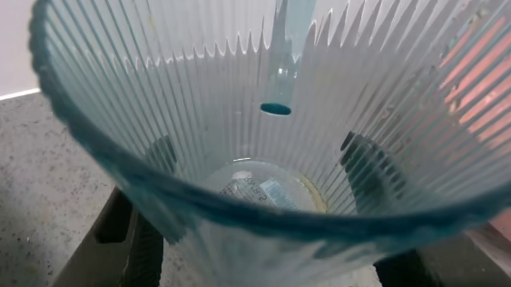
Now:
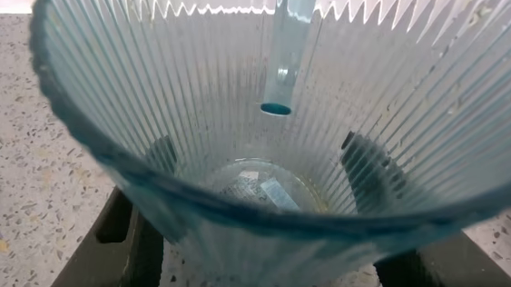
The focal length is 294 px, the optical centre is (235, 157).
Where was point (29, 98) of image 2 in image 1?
[60, 166]
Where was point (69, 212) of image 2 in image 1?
hidden
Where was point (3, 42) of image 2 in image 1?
[16, 125]
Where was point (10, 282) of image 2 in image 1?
out of view
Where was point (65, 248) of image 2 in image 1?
hidden
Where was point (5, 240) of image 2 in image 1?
hidden
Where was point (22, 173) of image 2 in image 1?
[81, 222]
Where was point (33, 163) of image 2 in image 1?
[85, 213]
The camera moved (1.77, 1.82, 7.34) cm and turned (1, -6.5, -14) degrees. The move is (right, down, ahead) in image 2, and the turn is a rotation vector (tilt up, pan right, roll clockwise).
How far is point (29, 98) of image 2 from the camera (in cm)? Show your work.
Same point in image 1: (60, 166)
Lens distortion: small
With the camera's turn undone = (60, 166) rotated by (-1, 6.5, 14) degrees = (104, 134)
Disparity in x = 104 − 29 = 75 px
Pixels from centre = 104 − 235 = -131 px
Depth = (focal length × move right − pixels from centre × move ahead) ÷ disparity = (294 × 1.77 − (-131) × 7.34) ÷ 75 = (520.38 − (-961.54)) ÷ 75 = 1481.92 ÷ 75 = 19.8 cm
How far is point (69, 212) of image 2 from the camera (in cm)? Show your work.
Same point in image 1: hidden, so can't triangulate
Depth by eye ≈ 14.9 cm
